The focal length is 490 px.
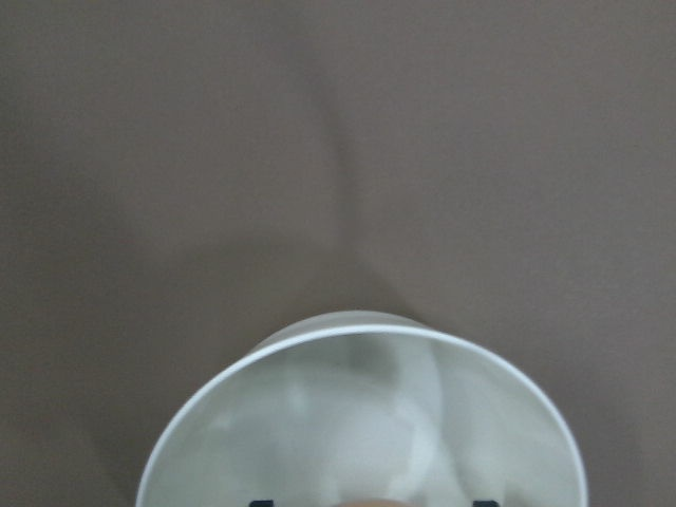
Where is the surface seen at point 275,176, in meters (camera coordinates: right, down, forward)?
(-0.019, -0.024, 0.147)

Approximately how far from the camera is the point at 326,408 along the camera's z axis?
160 mm

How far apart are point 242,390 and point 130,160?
0.254 feet

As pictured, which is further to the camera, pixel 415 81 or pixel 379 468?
pixel 379 468

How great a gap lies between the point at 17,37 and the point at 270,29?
0.229 ft

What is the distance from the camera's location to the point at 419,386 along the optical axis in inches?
6.31

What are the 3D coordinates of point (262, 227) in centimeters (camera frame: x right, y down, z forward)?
(-2.3, -0.9, 15.0)

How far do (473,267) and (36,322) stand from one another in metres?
0.14

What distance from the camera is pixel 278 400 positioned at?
6.22 inches

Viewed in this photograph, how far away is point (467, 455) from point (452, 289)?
0.05 m

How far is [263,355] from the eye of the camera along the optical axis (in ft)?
0.49

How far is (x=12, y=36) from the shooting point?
0.13 metres

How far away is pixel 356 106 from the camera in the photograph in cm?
14.3

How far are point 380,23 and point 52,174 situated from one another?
10.4cm

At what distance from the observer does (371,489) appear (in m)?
0.16

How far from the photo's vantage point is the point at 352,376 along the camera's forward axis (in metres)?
0.16

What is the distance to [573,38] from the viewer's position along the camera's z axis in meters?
0.14

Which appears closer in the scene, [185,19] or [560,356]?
[185,19]

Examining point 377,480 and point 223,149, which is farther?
point 377,480

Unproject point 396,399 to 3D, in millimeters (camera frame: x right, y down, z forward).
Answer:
(19, 47, 161)

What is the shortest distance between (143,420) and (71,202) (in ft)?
0.24
